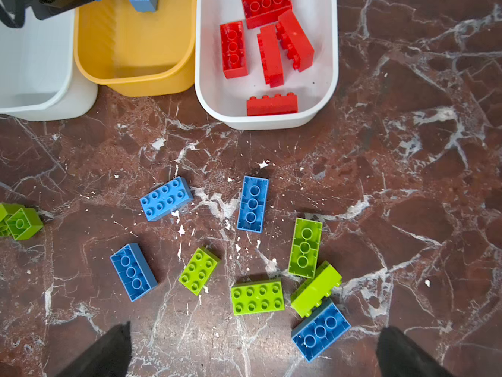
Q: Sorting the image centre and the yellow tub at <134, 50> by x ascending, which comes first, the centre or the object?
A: the object
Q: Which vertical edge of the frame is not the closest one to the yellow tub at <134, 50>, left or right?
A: right
